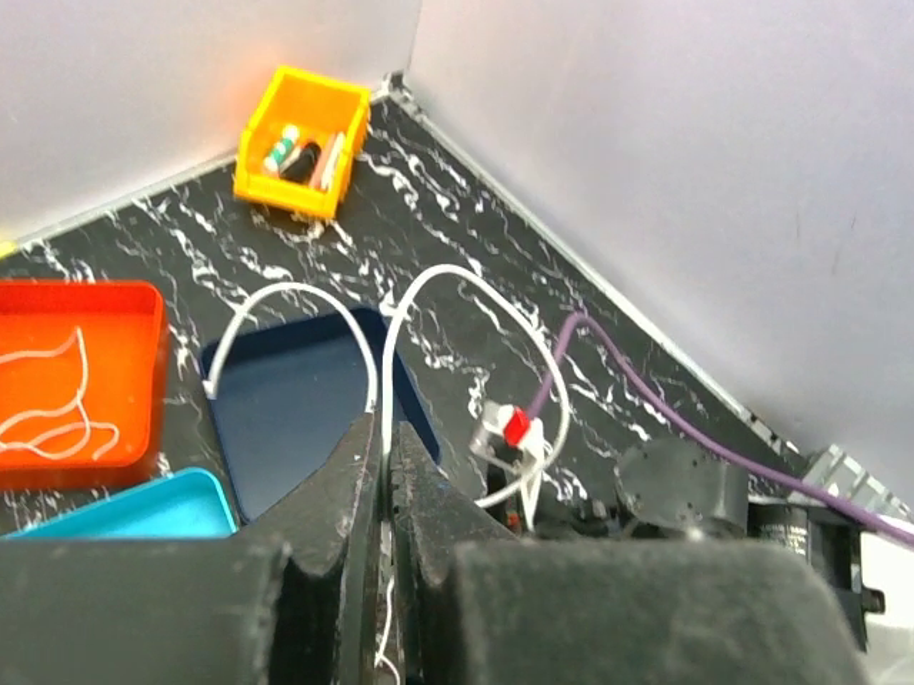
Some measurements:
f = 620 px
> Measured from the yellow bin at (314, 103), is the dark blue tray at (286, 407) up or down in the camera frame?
Down.
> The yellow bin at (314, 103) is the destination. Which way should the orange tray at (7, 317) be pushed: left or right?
Right.
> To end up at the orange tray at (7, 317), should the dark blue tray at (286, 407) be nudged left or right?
Left.
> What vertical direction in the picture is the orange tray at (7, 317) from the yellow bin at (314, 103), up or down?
Down.
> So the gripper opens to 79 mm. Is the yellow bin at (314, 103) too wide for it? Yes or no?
Yes.
